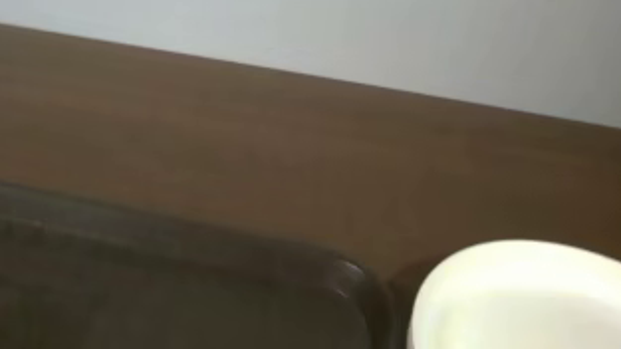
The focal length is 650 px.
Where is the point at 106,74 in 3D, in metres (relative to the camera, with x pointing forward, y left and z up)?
(0.569, 0.183, 0.090)

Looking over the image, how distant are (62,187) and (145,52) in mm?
241

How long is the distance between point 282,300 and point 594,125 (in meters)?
0.419

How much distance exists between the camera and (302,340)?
0.332m

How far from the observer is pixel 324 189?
1.521 feet

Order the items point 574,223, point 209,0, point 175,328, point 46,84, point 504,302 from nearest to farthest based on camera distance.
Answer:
point 175,328
point 504,302
point 574,223
point 46,84
point 209,0

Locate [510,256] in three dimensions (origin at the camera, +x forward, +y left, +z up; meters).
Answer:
(0.378, -0.116, -0.047)

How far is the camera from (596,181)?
536mm

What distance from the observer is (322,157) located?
0.502m

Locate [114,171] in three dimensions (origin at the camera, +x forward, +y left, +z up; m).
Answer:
(0.442, 0.136, 0.002)

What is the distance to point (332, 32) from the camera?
0.611 metres

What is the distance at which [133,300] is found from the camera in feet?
1.098

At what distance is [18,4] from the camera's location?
62.1 centimetres

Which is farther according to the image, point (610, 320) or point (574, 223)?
point (574, 223)

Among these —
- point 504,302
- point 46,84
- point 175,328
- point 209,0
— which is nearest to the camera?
point 175,328

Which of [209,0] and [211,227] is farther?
[209,0]

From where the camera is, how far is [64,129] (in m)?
0.478

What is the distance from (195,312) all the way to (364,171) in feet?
0.666

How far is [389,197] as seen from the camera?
1.530ft

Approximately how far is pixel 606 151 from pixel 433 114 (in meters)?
0.158

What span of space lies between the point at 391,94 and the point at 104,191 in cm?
30.9

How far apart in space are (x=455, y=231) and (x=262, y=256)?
14.5 centimetres
